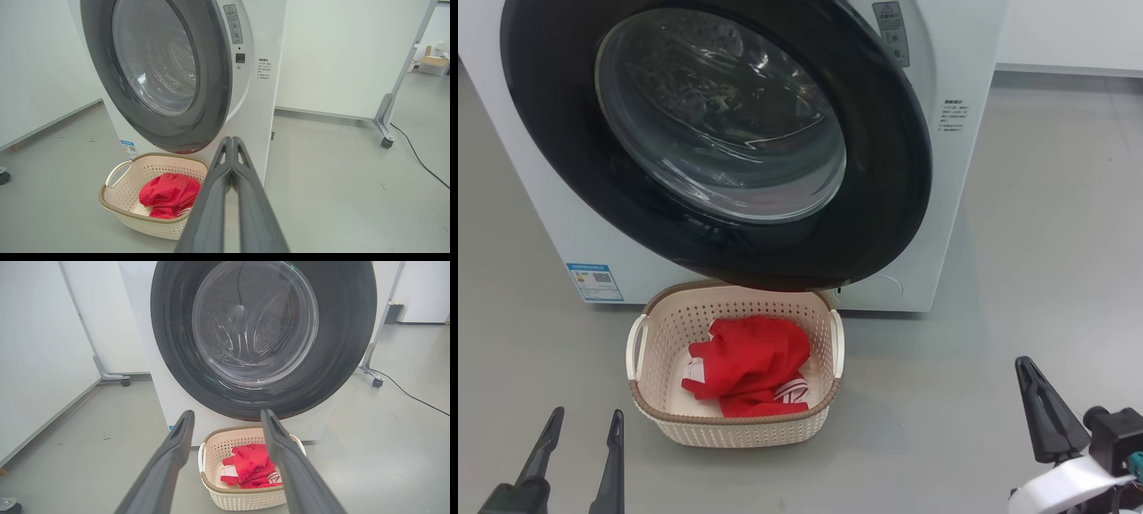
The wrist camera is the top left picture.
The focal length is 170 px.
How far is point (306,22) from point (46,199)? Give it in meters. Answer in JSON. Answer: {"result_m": 1.293}
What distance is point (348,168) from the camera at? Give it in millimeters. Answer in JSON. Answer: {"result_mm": 713}
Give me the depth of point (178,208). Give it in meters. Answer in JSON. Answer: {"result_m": 0.508}
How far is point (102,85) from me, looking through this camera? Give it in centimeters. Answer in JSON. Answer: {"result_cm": 54.6}
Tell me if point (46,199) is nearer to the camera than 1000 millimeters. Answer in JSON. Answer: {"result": true}
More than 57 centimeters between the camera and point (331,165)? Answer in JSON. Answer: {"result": true}
